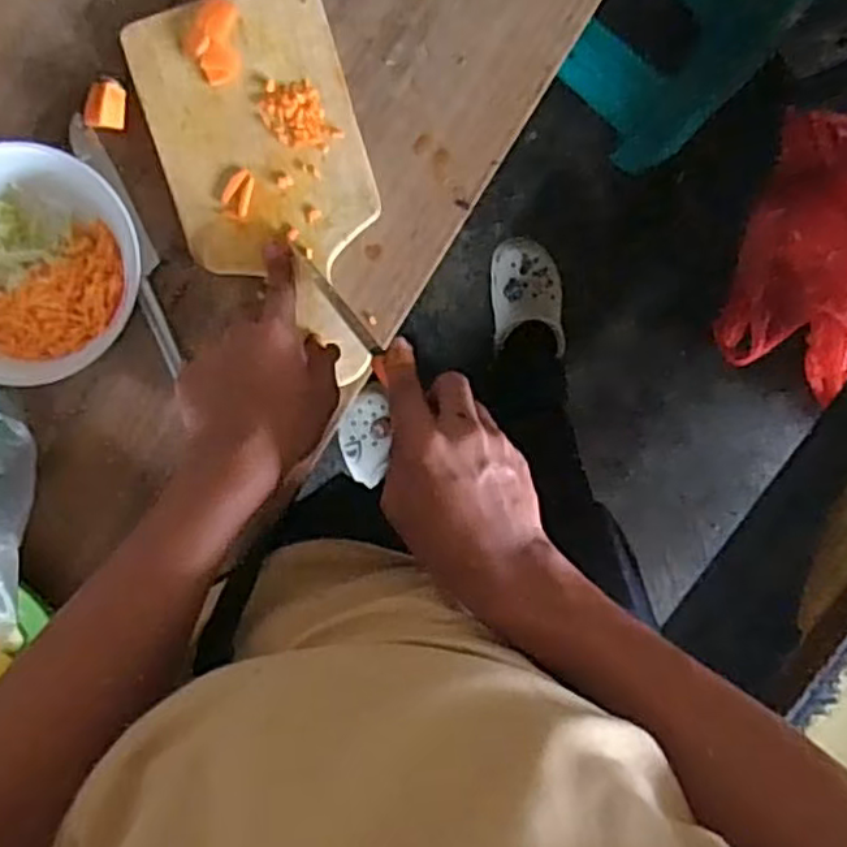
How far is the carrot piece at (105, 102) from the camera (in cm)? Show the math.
Opposite edges: (104, 78), (104, 131)
Real size ≈ 3.7 cm
Apparent size = 131 - 78 = 53 px
Focal length ≈ 830 px
Depth = focal length * real size / apparent size = 830 * 3.7 / 53 = 57.9 cm
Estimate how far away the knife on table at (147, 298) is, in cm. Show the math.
Opposite edges: (75, 114), (182, 360)
Real size ≈ 19.2 cm
Apparent size = sqrt((182 - 75)^2 + (360 - 114)^2) = 268 px
Depth = focal length * real size / apparent size = 830 * 19.2 / 268 = 59.5 cm
